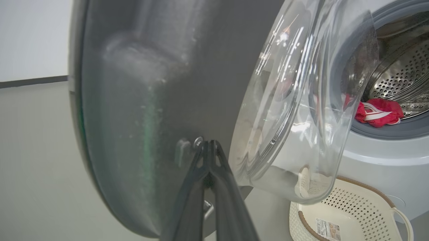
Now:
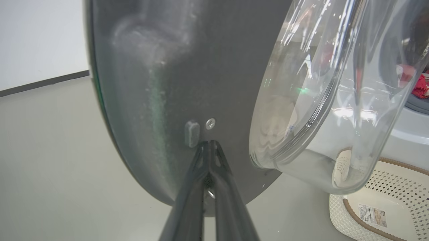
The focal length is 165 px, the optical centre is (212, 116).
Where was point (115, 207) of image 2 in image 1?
[69, 221]
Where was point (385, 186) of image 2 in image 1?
[339, 202]
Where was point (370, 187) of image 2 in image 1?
[326, 203]
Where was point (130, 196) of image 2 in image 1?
[87, 210]
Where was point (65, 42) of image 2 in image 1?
[39, 45]
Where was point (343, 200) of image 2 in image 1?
[299, 212]
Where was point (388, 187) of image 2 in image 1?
[341, 203]
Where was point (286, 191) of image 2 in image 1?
[250, 206]
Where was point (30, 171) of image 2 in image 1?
out of view
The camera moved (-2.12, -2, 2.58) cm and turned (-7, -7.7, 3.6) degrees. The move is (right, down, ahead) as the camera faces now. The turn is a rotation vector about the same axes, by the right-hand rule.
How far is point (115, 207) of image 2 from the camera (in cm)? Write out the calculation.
Match in image 1: (69, 221)
Lens distortion: too large to triangulate
Depth by eye: about 45.8 cm
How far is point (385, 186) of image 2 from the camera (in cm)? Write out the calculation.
Match in image 1: (339, 202)
Lens distortion: too large to triangulate
Depth by eye: about 45.1 cm
